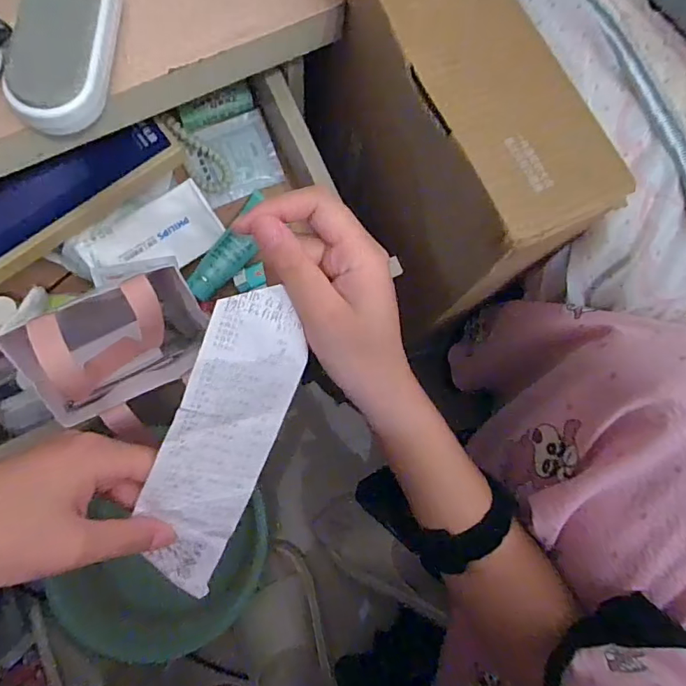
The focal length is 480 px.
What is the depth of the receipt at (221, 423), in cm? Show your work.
Edge pixels: (280, 284), (165, 574)
True span ≈ 16.8 cm
Span in pixels = √((280 - 165)² + (574 - 284)²) = 312 px
Distance from the camera = focal length × true span / span in pixels = 480 × 16.8 / 312 = 25.8 cm
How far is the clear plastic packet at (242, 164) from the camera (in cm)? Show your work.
Edge pixels: (190, 175), (273, 143)
True span ≈ 8.7 cm
Span in pixels = √((273 - 190)² + (175 - 143)²) = 89 px
Distance from the camera = focal length × true span / span in pixels = 480 × 8.7 / 89 = 46.9 cm
